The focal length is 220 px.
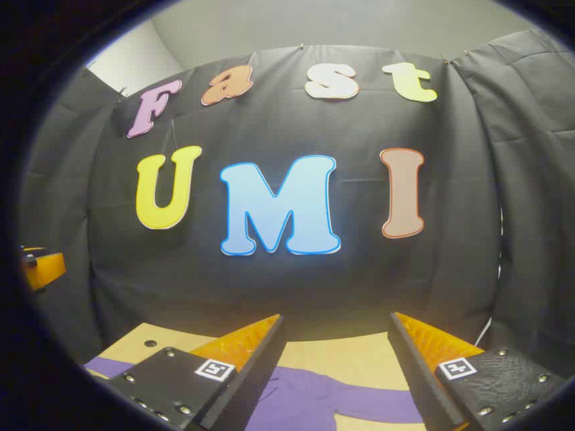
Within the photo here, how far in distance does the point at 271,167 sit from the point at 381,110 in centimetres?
49.6

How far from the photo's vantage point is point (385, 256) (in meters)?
0.62

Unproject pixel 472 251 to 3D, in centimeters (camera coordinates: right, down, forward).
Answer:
(63.3, 13.9, 52.6)

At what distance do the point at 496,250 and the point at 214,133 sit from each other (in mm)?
1164

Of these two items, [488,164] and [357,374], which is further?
[488,164]

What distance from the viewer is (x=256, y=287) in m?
0.65

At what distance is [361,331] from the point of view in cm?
62.5

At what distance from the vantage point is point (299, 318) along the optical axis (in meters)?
0.64

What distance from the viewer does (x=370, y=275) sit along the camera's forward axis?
0.62 meters

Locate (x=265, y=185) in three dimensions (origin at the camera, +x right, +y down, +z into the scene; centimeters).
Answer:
(-7.2, -10.4, 65.8)

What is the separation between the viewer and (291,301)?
2.095 ft

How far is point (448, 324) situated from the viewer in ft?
1.77

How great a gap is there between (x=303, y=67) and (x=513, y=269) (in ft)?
4.13

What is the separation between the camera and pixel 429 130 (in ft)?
2.14

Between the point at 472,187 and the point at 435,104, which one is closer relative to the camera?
the point at 472,187

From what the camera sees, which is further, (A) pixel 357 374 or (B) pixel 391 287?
(B) pixel 391 287

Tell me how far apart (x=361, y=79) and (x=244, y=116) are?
1.765 ft
